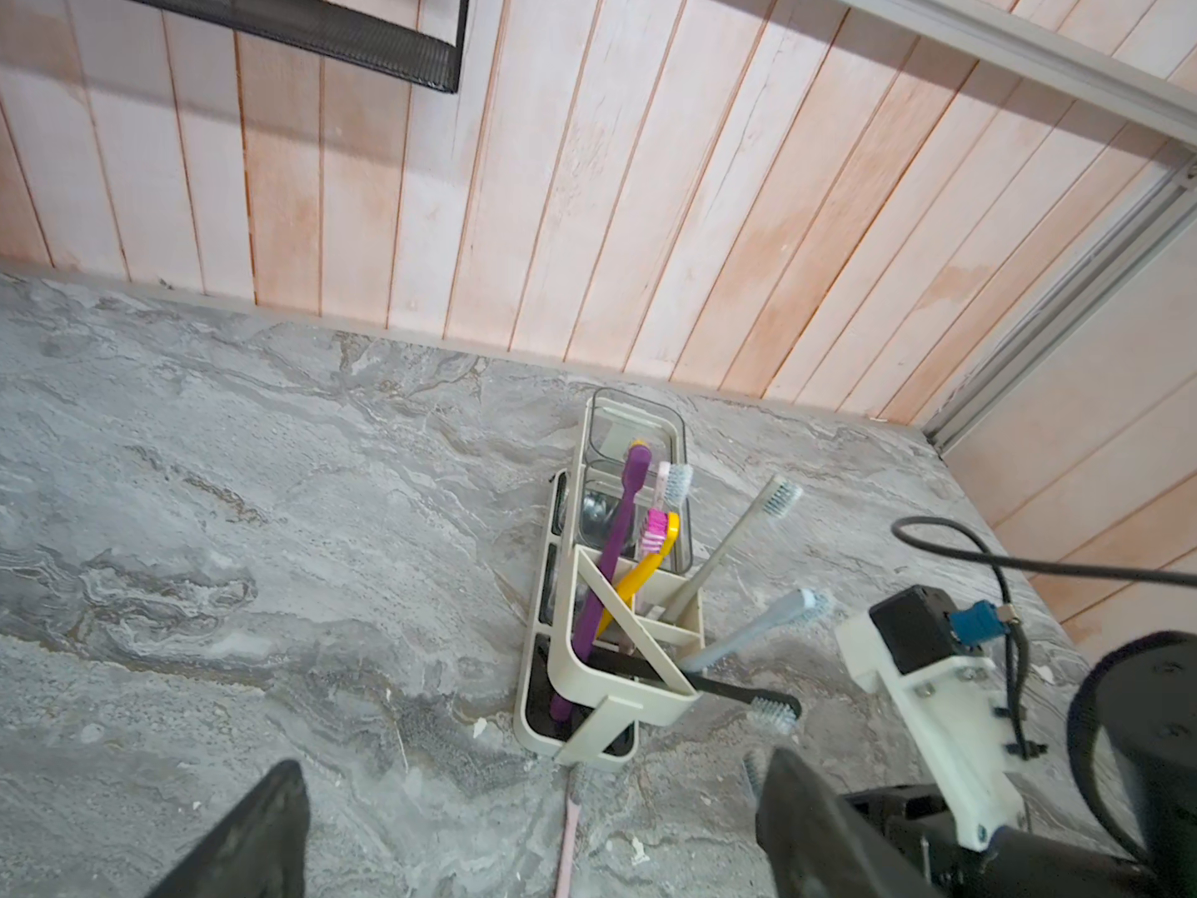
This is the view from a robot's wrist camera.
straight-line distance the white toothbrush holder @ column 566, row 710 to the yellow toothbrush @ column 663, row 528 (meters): 0.166
